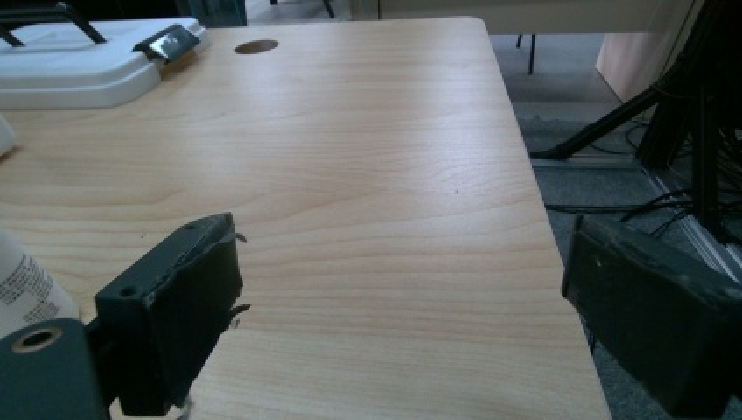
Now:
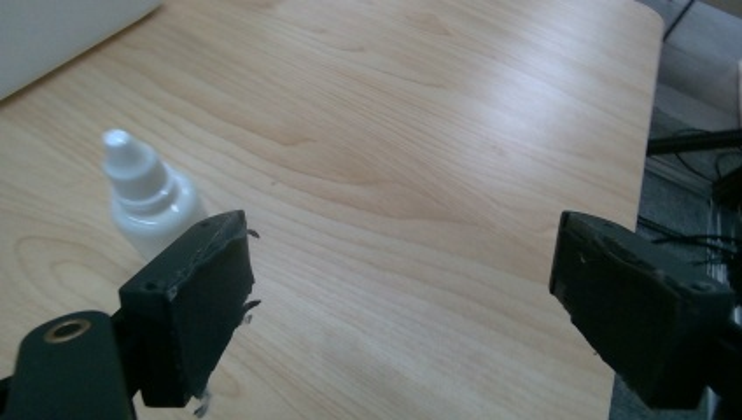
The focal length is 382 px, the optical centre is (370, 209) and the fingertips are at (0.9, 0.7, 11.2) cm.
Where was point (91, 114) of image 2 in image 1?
out of view
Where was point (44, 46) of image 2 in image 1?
out of view
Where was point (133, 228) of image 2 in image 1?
out of view
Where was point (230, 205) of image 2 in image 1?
[93, 271]
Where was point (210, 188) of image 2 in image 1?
[70, 264]
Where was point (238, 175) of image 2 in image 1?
[103, 243]
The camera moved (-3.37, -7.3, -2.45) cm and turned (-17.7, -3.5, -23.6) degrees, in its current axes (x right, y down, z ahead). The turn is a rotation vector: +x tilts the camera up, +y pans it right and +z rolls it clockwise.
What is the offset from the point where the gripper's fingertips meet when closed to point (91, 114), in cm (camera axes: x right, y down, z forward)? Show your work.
In image 1: out of view, so can't triangulate
Estimated depth: about 21.3 cm
Right of the camera: about -15.7 cm
Down from the camera: about -5.4 cm
Offset = (right, down, depth) - fingertips = (-15.7, -5.4, 21.3) - (0.9, 0.7, 11.2) = (-16.6, -6.1, 10.1) cm
Between the fingers? no
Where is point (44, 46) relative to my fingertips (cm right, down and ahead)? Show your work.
In image 1: out of view, so can't triangulate
Estimated depth: about 20.9 cm
Right of the camera: about -18.0 cm
Down from the camera: about -9.0 cm
Offset = (right, down, depth) - fingertips = (-18.0, -9.0, 20.9) - (0.9, 0.7, 11.2) = (-18.9, -9.7, 9.7) cm
Between the fingers? no
